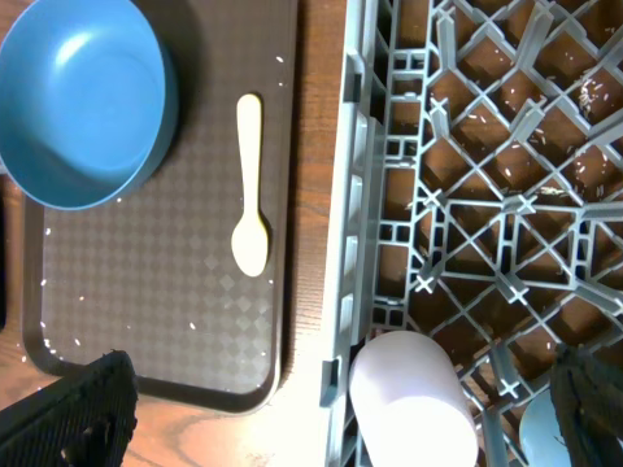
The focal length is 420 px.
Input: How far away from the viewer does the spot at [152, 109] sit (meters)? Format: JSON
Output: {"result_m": 0.412}
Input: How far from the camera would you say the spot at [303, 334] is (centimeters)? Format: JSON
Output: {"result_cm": 37.1}
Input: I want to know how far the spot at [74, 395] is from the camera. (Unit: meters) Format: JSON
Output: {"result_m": 0.077}
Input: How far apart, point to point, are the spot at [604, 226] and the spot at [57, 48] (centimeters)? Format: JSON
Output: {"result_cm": 51.0}
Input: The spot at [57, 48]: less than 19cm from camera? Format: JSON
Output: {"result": false}
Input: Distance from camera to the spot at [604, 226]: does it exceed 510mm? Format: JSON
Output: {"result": false}
